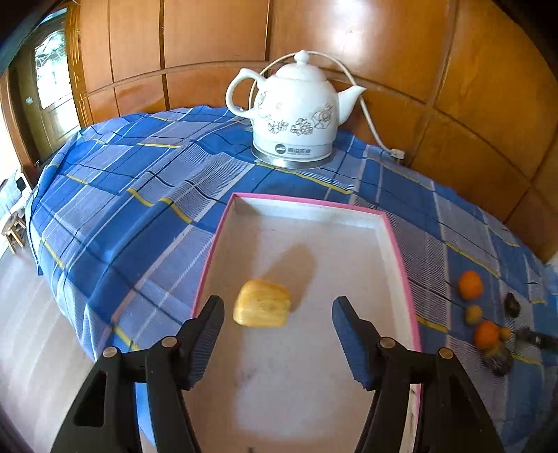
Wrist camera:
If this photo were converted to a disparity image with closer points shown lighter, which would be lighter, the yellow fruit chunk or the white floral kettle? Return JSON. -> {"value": "the yellow fruit chunk"}
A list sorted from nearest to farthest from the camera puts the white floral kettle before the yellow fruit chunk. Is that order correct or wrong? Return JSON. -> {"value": "wrong"}
